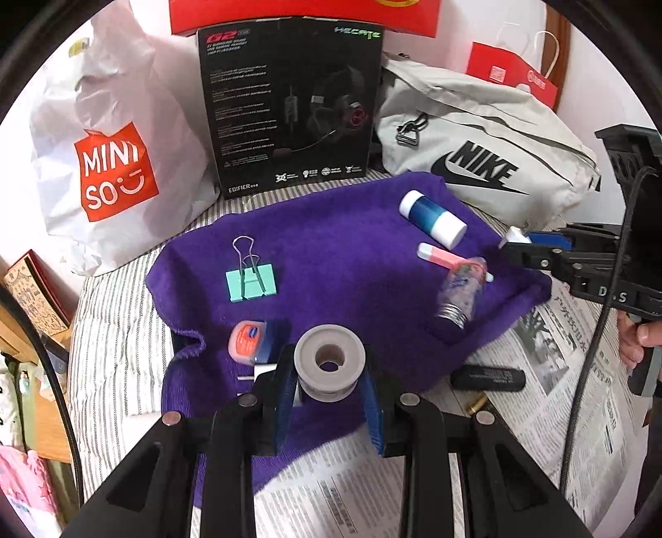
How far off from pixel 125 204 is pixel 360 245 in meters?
0.24

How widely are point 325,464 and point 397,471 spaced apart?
0.171ft

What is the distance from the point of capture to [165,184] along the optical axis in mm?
201

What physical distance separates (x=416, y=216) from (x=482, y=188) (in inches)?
5.19

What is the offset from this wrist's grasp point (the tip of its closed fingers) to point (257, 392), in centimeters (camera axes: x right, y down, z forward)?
(-2.5, 0.4, -4.6)

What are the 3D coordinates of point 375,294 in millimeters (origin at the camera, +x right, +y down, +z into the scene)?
(43, 6, 225)

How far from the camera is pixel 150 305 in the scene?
0.21 meters

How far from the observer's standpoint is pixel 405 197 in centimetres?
26.9

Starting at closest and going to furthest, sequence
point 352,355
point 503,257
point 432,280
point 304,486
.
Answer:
point 352,355, point 304,486, point 503,257, point 432,280

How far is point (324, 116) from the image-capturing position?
260mm

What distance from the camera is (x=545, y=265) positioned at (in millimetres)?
129

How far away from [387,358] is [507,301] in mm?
153

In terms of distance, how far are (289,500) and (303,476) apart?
2.2cm

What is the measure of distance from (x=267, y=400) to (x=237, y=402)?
0.034 ft

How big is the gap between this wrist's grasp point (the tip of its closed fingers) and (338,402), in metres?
0.06

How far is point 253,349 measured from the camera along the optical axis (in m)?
0.17

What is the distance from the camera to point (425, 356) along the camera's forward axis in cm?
18.9

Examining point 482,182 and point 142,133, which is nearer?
point 142,133

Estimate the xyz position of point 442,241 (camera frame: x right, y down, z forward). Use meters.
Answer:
(0.125, -0.050, 0.252)

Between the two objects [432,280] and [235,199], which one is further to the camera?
[235,199]

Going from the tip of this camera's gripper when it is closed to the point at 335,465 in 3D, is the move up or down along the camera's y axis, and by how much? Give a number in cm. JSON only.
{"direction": "down", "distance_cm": 8.9}

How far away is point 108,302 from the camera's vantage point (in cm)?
21.2

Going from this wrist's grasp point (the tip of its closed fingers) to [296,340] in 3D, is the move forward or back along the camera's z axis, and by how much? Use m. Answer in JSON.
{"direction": "forward", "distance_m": 0.065}

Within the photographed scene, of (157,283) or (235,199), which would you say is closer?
(157,283)

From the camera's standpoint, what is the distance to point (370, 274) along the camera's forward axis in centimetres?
23.8

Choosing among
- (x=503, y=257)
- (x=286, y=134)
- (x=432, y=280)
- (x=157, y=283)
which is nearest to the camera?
(x=503, y=257)

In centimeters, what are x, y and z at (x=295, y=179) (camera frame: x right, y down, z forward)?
(-4.3, -14.7, 32.5)
